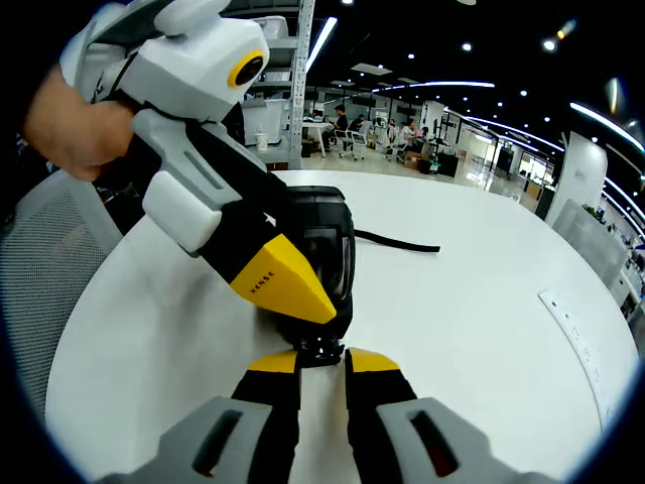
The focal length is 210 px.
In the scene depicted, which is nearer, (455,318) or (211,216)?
(211,216)

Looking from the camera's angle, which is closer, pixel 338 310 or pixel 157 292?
pixel 338 310

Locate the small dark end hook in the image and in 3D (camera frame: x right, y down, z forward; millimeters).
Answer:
[321,350], at (-3, 60, 118)

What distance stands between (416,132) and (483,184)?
2.020 meters

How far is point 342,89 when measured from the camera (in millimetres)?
4822

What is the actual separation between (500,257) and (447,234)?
0.317 feet

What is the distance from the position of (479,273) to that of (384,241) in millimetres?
127

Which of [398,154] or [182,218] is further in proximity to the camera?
[398,154]

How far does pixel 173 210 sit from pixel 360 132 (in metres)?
5.065

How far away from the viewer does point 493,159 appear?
417.1 cm

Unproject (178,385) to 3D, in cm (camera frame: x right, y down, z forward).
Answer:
(-9.4, 8.7, 9.0)

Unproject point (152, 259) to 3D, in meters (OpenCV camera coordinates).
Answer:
(-0.196, 0.012, 0.182)

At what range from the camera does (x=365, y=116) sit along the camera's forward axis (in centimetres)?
511.2

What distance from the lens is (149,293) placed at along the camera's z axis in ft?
0.473

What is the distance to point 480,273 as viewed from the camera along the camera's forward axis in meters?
0.208

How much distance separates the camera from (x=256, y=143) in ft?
3.045

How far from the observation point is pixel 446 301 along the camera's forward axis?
0.172 metres

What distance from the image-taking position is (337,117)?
467.0 cm
